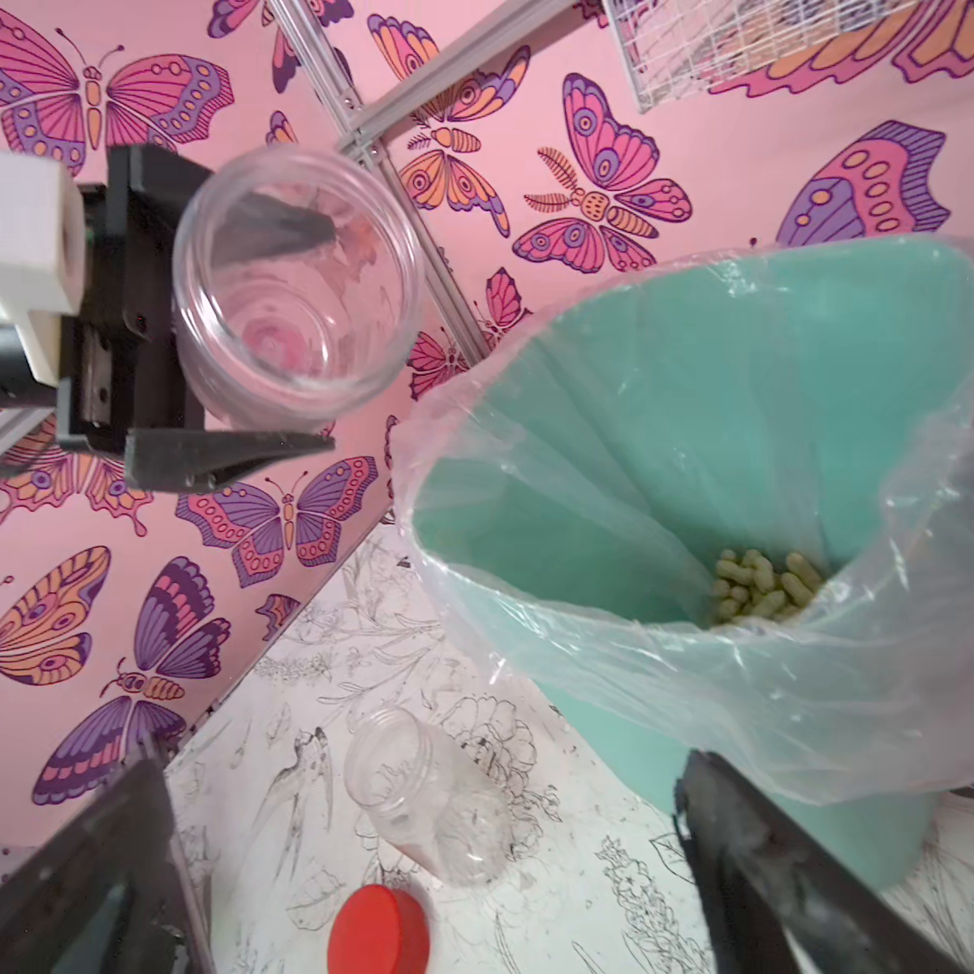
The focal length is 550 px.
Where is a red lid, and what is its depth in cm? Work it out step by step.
Position in the image: (380, 941)
Endpoints: (332, 929), (426, 929)
Span in the image = 426 - 332 = 94 px
True span ≈ 7.0 cm
Distance from the camera = focal length * true span / span in the image = 550 * 7.0 / 94 = 41.0 cm
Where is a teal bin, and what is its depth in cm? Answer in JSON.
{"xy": [704, 417], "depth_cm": 35.7}
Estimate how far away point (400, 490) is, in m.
0.305
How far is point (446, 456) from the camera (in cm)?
30.6
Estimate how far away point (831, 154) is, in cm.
43.6
